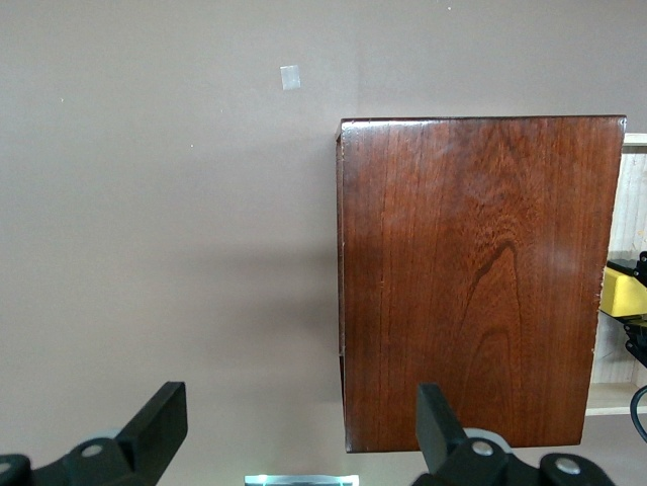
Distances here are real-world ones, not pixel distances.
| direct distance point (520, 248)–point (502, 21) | 13.5 in |
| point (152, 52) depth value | 20.6 in |
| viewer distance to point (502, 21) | 20.5 in |
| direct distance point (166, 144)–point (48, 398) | 18.0 in |
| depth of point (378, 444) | 16.4 in |
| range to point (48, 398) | 24.8 in |
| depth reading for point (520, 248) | 14.6 in |
